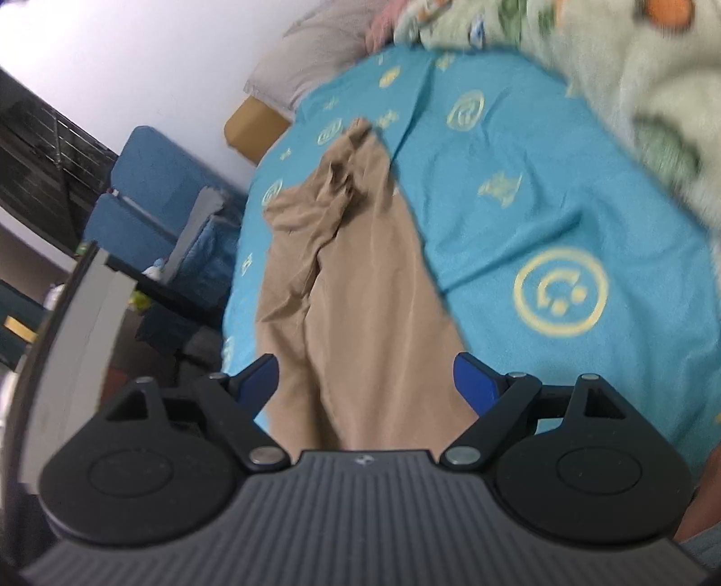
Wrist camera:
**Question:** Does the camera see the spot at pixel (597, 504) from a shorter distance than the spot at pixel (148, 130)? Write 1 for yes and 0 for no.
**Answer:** 1

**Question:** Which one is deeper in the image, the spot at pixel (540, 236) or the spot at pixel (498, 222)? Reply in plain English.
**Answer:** Ranking the spot at pixel (498, 222) and the spot at pixel (540, 236) by depth, the farther comes out as the spot at pixel (498, 222).

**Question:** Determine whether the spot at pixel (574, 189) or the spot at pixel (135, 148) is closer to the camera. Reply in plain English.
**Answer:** Measured from the camera, the closer of the spot at pixel (574, 189) and the spot at pixel (135, 148) is the spot at pixel (574, 189).

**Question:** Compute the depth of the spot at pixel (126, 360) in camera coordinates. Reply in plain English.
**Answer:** The distance from the camera to the spot at pixel (126, 360) is 116.2 cm.

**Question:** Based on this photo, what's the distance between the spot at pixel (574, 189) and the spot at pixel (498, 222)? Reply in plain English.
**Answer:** The distance of the spot at pixel (574, 189) from the spot at pixel (498, 222) is about 7.8 cm.

